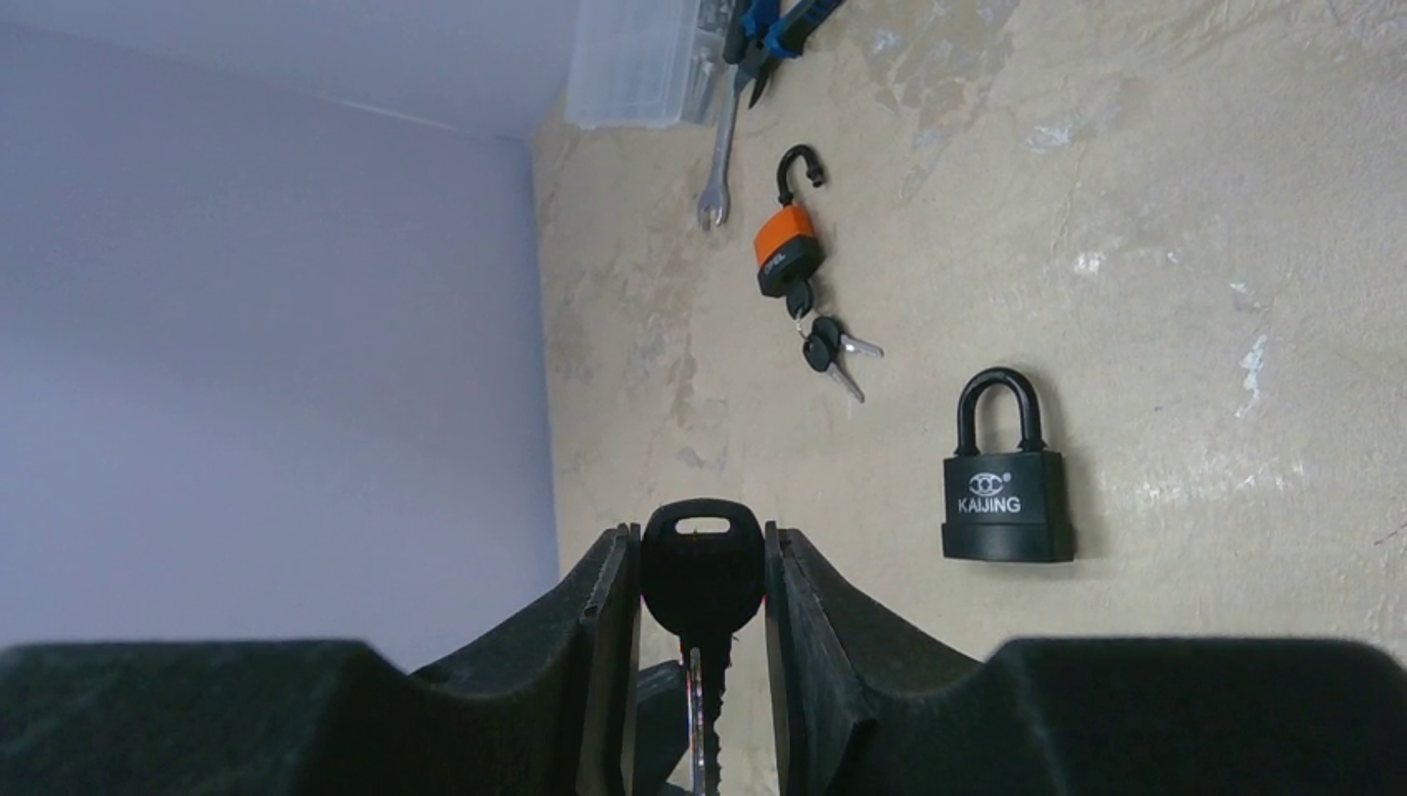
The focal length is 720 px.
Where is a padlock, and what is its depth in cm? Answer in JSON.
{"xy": [1004, 488], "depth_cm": 31.4}
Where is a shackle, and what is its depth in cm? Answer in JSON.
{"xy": [994, 377], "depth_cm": 33.4}
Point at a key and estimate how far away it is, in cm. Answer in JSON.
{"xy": [701, 567], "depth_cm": 14.4}
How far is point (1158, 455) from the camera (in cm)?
28.5
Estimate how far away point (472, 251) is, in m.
0.84
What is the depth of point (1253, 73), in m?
0.26
